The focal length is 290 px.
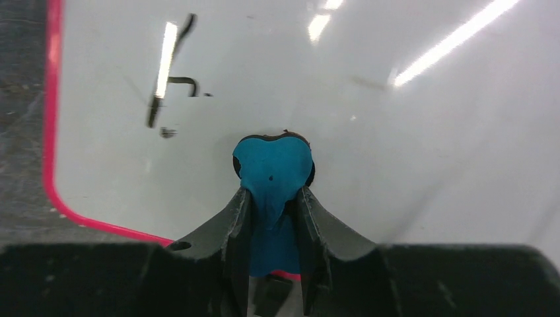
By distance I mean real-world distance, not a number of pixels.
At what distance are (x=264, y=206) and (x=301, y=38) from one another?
7.8cm

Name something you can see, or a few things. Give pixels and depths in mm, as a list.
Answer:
- blue eraser [273,165]: 133 mm

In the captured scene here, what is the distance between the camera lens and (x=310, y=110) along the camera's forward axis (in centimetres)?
13.6

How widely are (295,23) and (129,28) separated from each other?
0.076 metres

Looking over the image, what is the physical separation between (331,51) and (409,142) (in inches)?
2.23

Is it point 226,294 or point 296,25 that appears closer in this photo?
point 226,294

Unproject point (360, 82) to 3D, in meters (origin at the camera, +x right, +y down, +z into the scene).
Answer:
(0.038, -0.036, 0.131)

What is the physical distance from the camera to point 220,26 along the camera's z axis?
0.128 meters

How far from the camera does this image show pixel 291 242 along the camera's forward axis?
0.133m

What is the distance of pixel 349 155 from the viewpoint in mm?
141

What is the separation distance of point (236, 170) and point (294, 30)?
7.0cm

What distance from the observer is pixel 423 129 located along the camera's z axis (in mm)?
135

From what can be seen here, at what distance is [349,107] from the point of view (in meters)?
0.135

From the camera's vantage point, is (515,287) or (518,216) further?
(518,216)

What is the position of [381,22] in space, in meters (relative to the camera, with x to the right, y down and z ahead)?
(0.045, -0.059, 0.123)

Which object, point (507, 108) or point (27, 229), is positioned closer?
point (507, 108)

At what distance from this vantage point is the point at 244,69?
133 millimetres

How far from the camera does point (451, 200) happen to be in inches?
5.34
